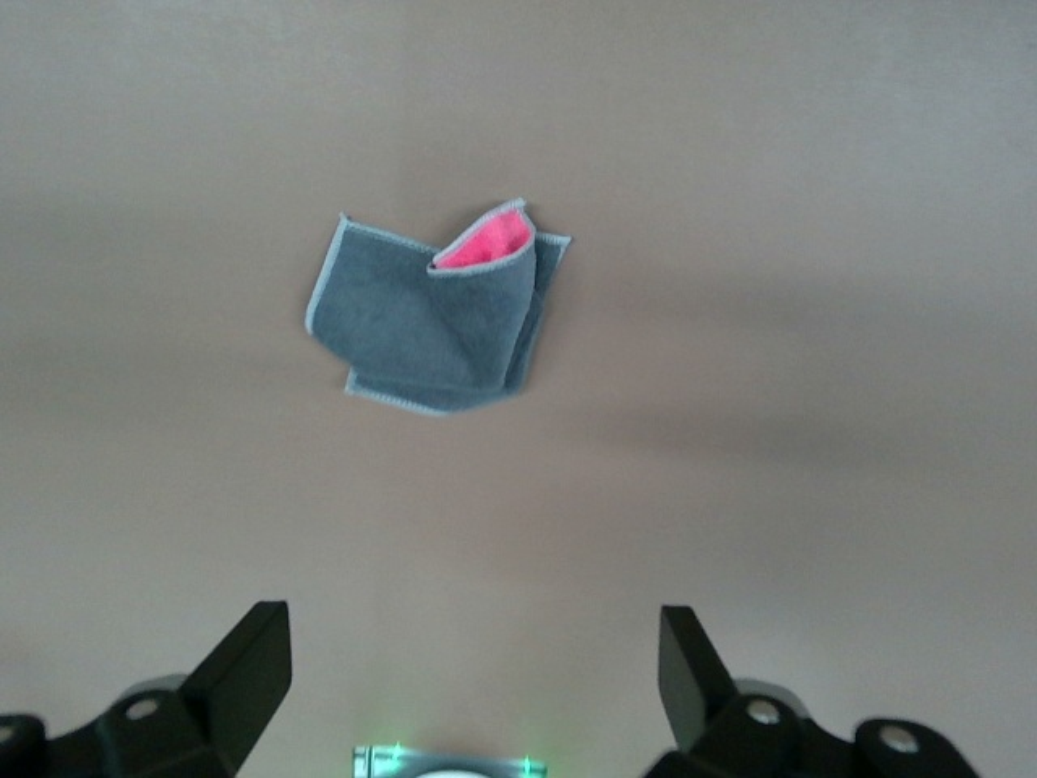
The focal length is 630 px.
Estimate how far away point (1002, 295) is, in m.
0.445
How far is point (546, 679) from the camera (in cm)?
58.8
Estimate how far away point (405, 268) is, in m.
0.441
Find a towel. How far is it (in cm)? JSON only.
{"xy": [433, 328], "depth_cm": 44.4}
